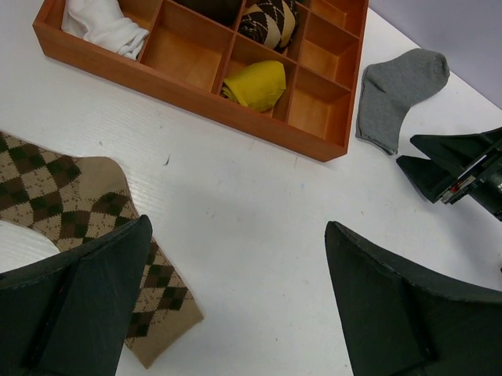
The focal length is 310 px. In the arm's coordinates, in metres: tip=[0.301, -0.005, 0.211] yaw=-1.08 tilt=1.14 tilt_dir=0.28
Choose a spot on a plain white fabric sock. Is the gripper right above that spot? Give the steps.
Plain white fabric sock: pixel (96, 21)
Spot straight below the gripper: (169, 241)
Gap right in the image ≈ -0.090 m
Gap up in the image ≈ 0.203 m
Image right, in the arm's axes = (cos(yaw), sin(yaw)) = (cos(-1.08), sin(-1.08)) = (0.471, -0.882)
Image up, in the arm's axes = (-sin(yaw), cos(yaw)) = (0.882, 0.471)
Move = gap right · image right + gap up · image up = -0.090 · (0.471, -0.882) + 0.203 · (0.882, 0.471) = (0.137, 0.175) m
Target = tip + move = (0.301, -0.005) + (0.137, 0.175) = (0.438, 0.170) m
Length of the move = √(0.137² + 0.175²) = 0.222 m
Lined up (within 0.02 m)? 0.222 ≥ 0.02, so no
